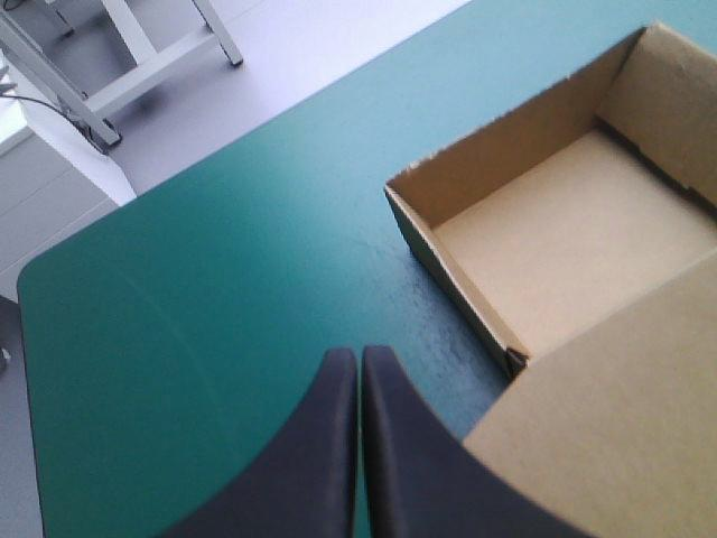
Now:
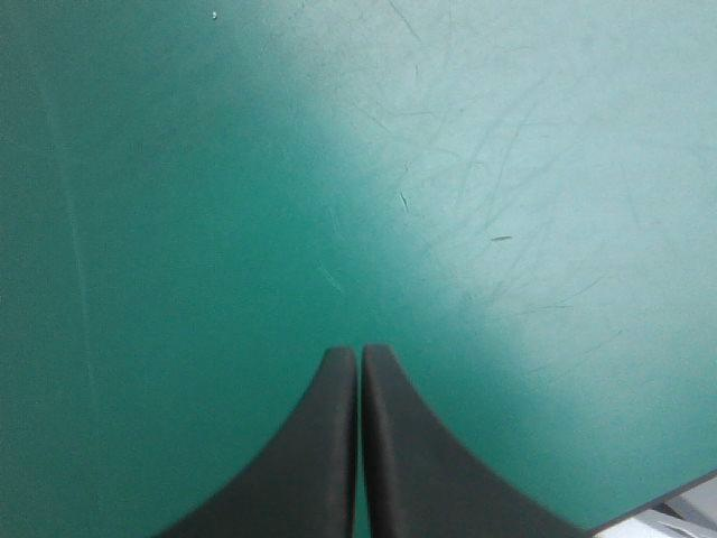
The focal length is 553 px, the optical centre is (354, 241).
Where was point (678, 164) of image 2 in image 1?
out of view
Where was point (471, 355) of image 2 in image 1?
out of view
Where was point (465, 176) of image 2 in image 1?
out of view
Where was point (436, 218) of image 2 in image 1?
out of view
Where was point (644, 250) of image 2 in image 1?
out of view
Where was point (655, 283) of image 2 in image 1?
out of view
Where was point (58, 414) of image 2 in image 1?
out of view
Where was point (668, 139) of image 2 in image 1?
out of view
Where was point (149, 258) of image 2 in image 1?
out of view
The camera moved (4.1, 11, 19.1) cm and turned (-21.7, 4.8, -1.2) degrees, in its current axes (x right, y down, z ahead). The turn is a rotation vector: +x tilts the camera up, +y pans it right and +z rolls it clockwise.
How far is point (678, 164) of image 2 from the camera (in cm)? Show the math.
Same point in image 1: out of view, so can't triangulate
Depth by eye ≈ 25.8 cm
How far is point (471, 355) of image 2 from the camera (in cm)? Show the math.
Same point in image 1: out of view, so can't triangulate
Depth by eye ≈ 26.4 cm
